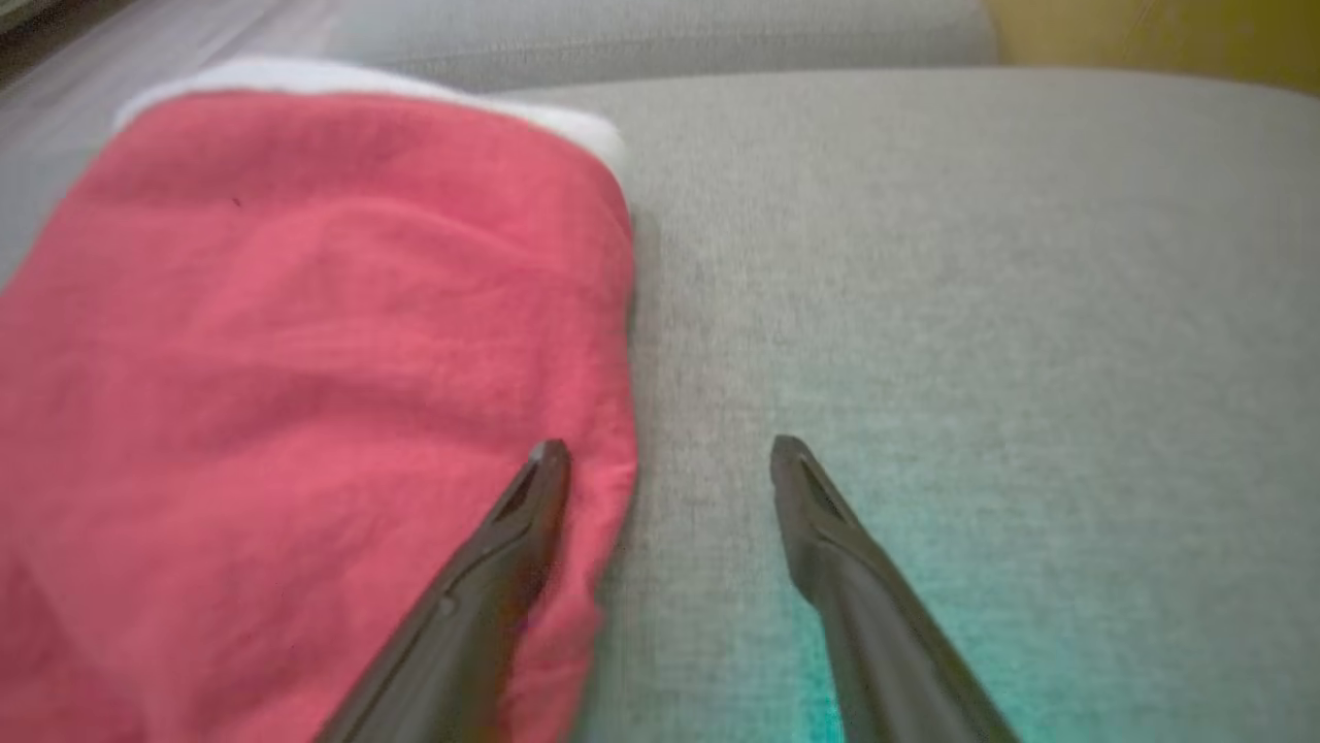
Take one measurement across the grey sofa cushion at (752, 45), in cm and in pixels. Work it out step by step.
Physical size ~ 52.9 cm
Opposite edges: (331, 45), (995, 45)
Size in the image = 995 - 331 = 664 px
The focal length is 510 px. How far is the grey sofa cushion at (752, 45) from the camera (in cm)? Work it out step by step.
Depth = focal length * physical size / size in the image = 510 * 52.9 / 664 = 40.6 cm
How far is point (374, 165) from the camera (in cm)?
11.6
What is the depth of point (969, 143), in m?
0.187
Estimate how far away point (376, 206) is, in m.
0.112
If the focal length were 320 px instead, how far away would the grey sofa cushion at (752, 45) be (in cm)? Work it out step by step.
Depth = focal length * physical size / size in the image = 320 * 52.9 / 664 = 25.5 cm
